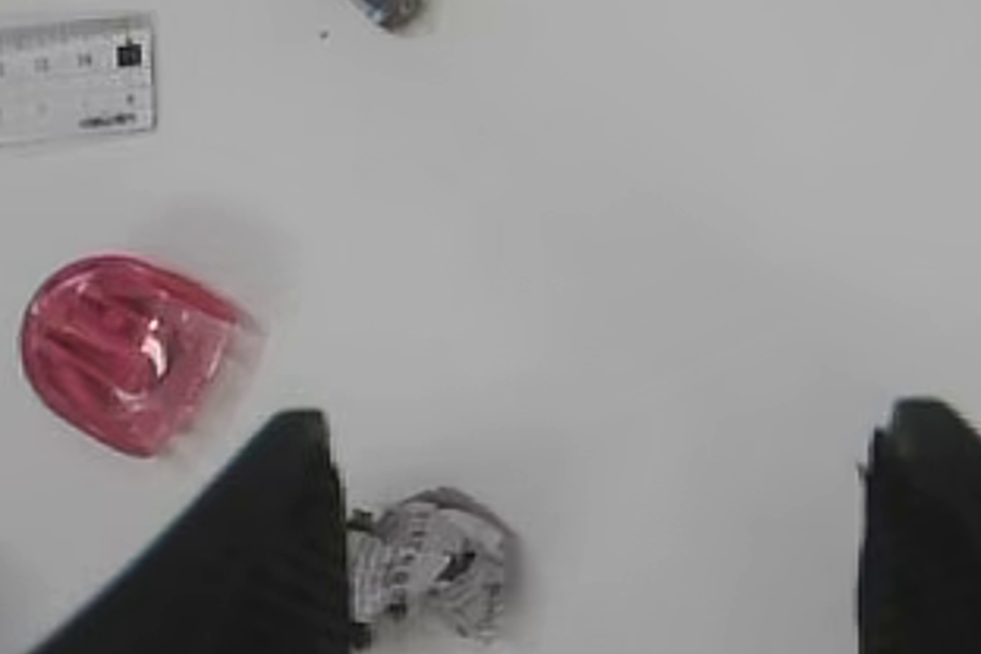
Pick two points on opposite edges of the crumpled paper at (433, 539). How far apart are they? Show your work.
Actual span ≈ 2.6 cm
Opposite edges: (430, 492), (439, 624)
Span in pixels = sqrt((439 - 430)^2 + (624 - 492)^2) = 132 px
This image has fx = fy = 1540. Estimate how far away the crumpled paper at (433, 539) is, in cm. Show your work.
Distance from the camera = focal length * actual span / span in pixels = 1540 * 2.6 / 132 = 30.3 cm
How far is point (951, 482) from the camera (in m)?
0.100
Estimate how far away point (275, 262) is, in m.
0.342
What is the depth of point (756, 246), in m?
0.325
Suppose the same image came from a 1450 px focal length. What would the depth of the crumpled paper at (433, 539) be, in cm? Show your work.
Distance from the camera = focal length * actual span / span in pixels = 1450 * 2.6 / 132 = 28.6 cm
